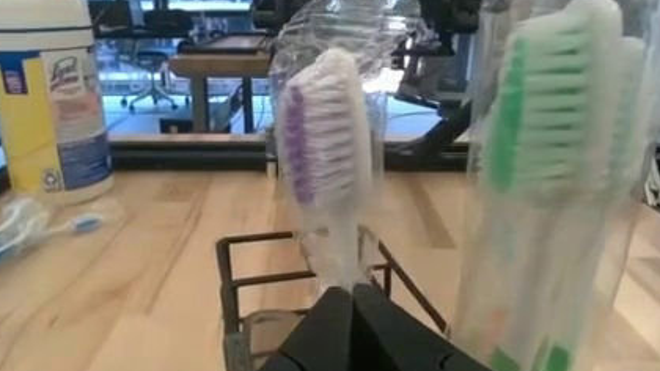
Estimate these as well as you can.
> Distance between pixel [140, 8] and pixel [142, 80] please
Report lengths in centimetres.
Around 57.7 cm
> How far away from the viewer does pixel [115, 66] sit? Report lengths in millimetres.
Around 4202 mm
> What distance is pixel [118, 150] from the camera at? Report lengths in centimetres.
Around 66.7 cm
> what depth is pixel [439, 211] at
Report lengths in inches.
Around 21.2 in
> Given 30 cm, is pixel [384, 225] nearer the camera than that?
No
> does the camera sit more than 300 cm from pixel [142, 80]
Yes
